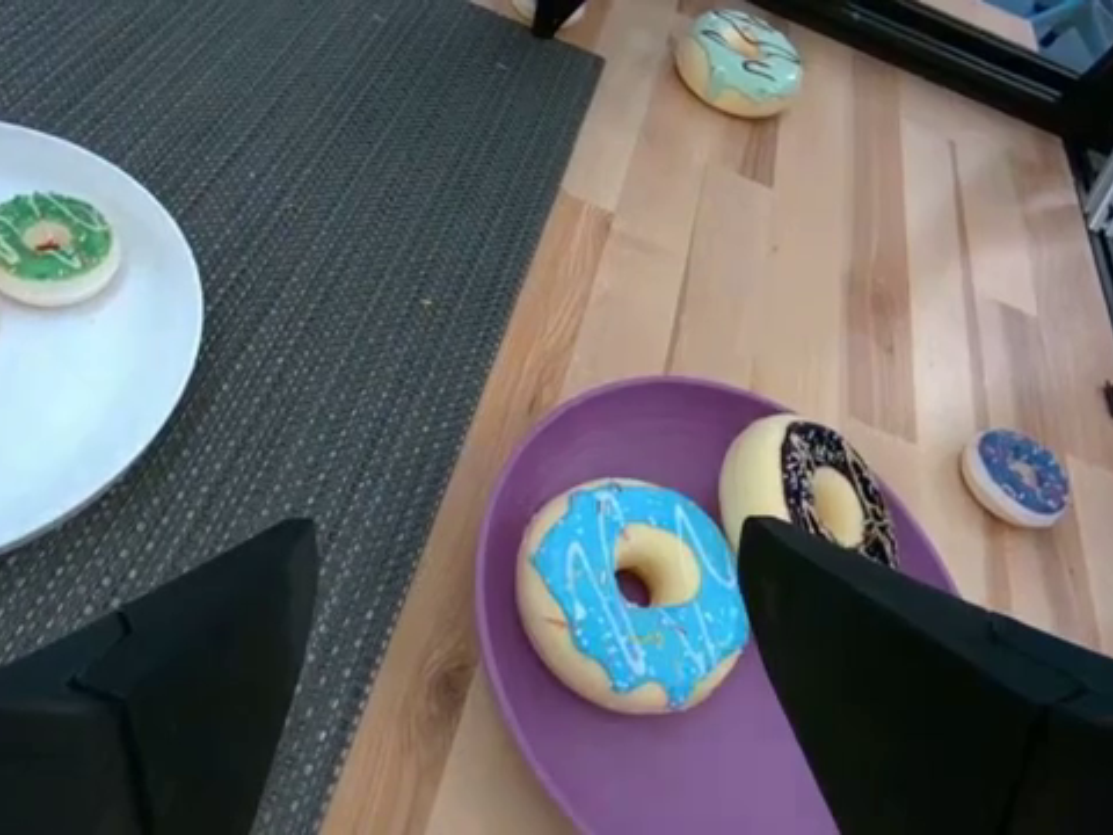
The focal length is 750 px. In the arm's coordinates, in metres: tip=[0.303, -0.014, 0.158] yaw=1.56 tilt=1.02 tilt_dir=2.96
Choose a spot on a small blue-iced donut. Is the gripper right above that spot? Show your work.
Small blue-iced donut: pixel (1014, 474)
Spot straight below the gripper: (365, 782)
Offset right in the image ≈ 0.288 m
Offset up in the image ≈ 0.140 m
Image right, in the arm's axes = (cos(yaw), sin(yaw)) = (cos(1.56), sin(1.56)) = (0.011, 1.000)
Image up, in the arm's axes = (-sin(yaw), cos(yaw)) = (-1.000, 0.011)
Move = offset right × image right + offset up × image up = 0.288 × (0.011, 1.000) + 0.140 × (-1.000, 0.011) = (-0.137, 0.290) m
Goal = tip + move = (0.303, -0.014) + (-0.137, 0.290) = (0.166, 0.276) m
Length of the move = √((-0.137)² + 0.290²) = 0.321 m
Lined up (within 0.02 m)? 0.321 ≥ 0.02, so no
